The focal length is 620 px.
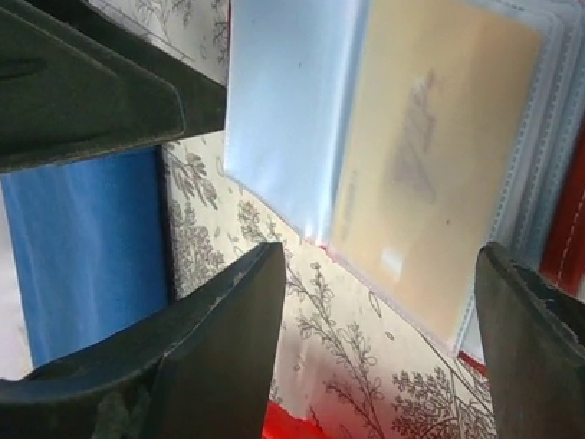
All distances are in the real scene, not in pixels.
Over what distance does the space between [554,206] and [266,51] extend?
0.370ft

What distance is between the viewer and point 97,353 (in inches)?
3.46

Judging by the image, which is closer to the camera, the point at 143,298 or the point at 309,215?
the point at 309,215

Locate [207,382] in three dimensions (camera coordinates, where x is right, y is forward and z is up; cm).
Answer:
(-1.1, 9.1, -2.3)

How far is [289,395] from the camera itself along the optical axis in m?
0.26

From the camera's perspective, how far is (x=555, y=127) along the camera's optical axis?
4.91 inches

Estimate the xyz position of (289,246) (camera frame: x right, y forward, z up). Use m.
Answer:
(0.000, 0.242, -0.010)

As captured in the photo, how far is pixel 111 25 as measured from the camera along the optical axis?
0.797ft

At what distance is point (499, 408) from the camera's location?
4.67 inches

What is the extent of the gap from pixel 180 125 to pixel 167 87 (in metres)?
0.01

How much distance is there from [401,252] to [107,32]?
14.7cm

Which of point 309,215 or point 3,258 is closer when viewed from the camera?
point 309,215

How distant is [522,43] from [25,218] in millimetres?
431

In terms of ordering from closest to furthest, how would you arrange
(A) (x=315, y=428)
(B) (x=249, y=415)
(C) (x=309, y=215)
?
(B) (x=249, y=415) → (C) (x=309, y=215) → (A) (x=315, y=428)

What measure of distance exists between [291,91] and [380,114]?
41 millimetres

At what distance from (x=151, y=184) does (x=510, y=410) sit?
247 mm

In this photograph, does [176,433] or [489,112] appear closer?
[176,433]

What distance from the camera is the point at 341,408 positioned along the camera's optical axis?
0.761ft

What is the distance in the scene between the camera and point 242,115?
0.23 m

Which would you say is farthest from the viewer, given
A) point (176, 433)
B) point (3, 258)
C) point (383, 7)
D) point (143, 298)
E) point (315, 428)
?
point (3, 258)

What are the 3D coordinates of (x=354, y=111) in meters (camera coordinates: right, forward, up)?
(0.018, 0.178, 0.031)

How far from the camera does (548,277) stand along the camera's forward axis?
13.7 cm

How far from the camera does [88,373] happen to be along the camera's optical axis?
0.254ft
